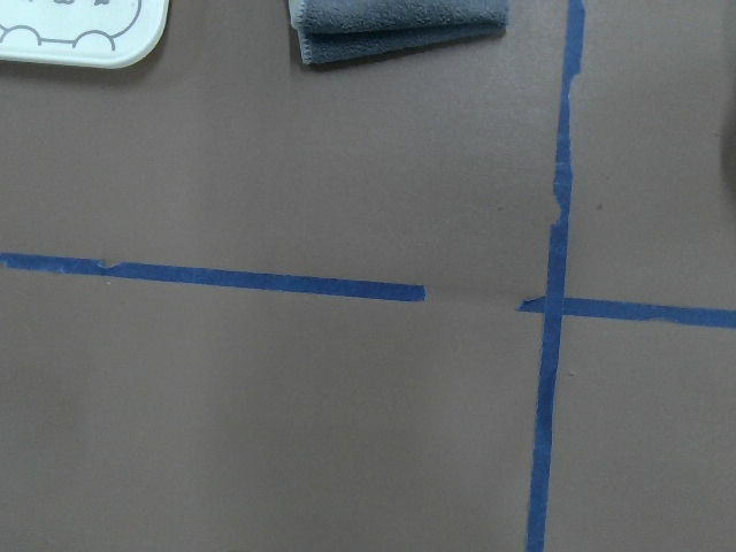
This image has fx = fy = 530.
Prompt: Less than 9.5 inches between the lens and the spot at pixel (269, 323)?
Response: No.

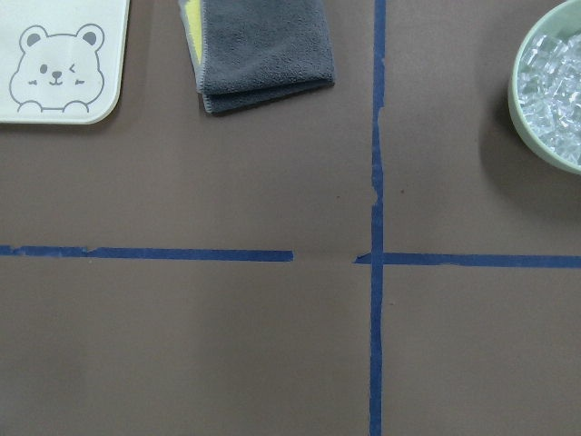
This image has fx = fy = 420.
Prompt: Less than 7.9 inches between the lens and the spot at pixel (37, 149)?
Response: No.

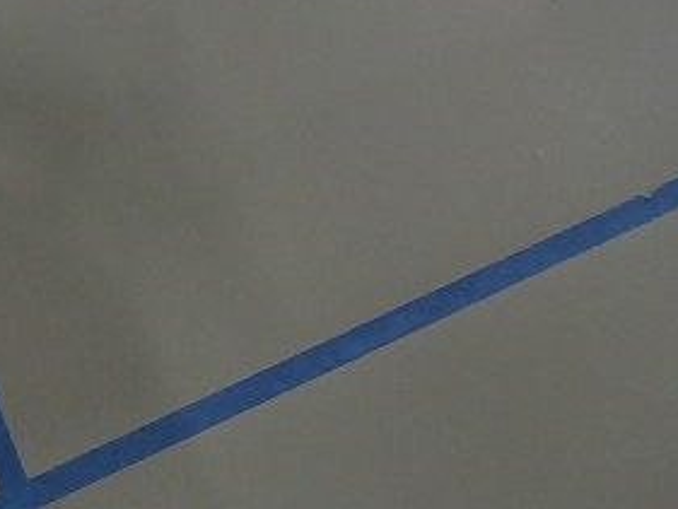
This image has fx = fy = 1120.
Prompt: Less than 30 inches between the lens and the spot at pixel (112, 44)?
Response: Yes.

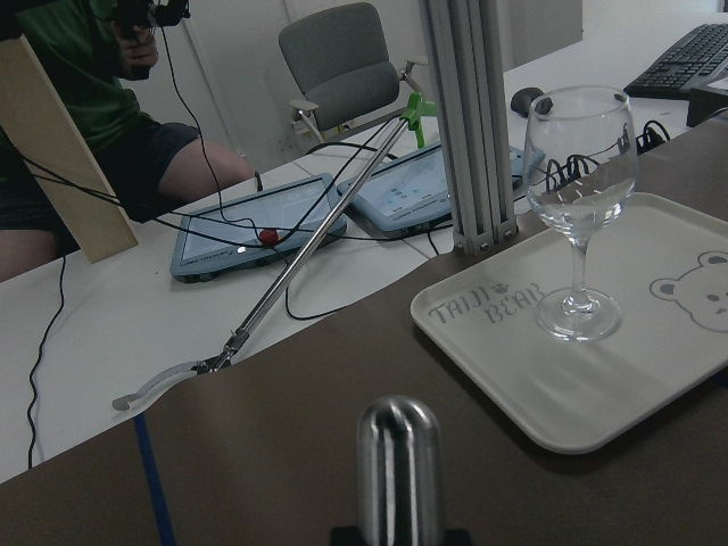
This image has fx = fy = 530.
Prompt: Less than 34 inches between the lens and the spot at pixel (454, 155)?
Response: Yes.

